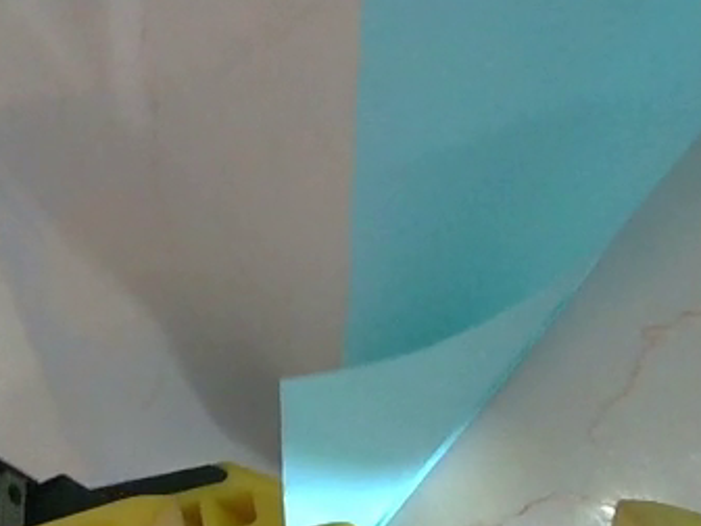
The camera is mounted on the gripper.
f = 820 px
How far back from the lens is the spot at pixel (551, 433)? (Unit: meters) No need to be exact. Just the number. 0.17
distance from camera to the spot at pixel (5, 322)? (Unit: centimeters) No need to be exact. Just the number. 43
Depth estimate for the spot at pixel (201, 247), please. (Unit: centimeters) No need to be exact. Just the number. 25
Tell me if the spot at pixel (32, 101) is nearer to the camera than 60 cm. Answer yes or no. yes
